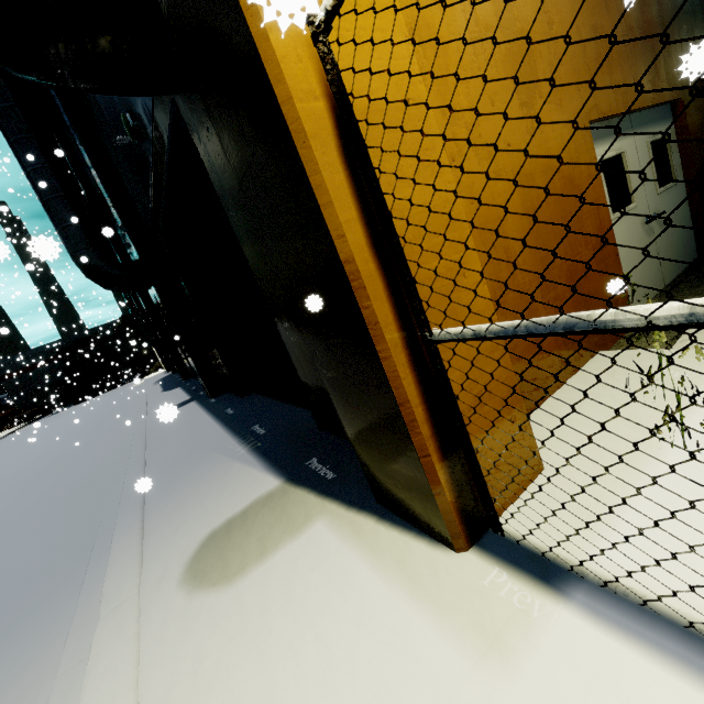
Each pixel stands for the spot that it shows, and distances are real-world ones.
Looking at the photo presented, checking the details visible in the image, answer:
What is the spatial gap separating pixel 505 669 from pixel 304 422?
428 cm

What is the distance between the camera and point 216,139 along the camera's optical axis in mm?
3643

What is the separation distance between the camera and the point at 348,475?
359 centimetres

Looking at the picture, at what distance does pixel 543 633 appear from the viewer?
1.63 meters

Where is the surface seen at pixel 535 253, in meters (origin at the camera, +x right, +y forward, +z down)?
(1.78, 3.43, -0.96)

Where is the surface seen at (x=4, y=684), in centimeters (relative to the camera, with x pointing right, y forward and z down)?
(-303, 307, 290)

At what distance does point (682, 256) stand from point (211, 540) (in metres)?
7.76

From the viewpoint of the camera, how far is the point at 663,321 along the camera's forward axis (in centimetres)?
107

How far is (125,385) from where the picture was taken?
46500 millimetres

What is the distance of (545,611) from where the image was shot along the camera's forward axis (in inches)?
67.7

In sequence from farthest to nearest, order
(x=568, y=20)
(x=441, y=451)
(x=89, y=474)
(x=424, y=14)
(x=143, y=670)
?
1. (x=89, y=474)
2. (x=568, y=20)
3. (x=424, y=14)
4. (x=143, y=670)
5. (x=441, y=451)

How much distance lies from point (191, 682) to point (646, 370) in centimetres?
432

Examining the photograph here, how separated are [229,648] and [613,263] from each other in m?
5.25

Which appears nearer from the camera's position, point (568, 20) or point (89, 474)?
point (568, 20)

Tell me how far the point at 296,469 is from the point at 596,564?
120 inches

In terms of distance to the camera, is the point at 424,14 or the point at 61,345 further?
the point at 61,345

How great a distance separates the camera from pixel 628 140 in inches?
187

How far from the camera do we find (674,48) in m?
5.24

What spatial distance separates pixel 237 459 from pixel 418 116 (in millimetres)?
4824

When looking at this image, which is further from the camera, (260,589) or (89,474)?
(89,474)

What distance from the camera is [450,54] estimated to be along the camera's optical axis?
289cm

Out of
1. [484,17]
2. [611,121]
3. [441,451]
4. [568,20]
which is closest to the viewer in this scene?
[441,451]

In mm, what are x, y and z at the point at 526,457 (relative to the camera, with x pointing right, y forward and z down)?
(1242, 2508, 748)
